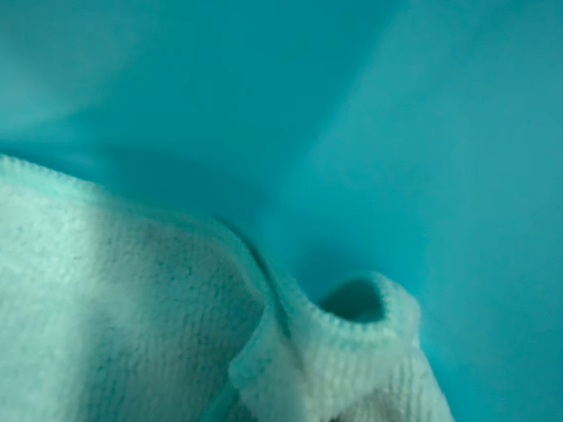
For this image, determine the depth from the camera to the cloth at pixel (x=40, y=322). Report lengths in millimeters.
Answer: ~89 mm
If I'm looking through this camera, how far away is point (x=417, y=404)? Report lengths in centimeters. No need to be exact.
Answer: ~8 cm
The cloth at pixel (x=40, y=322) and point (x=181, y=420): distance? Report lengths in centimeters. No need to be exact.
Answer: ~4 cm
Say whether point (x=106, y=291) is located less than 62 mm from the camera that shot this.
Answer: no
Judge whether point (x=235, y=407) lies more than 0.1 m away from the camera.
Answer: no
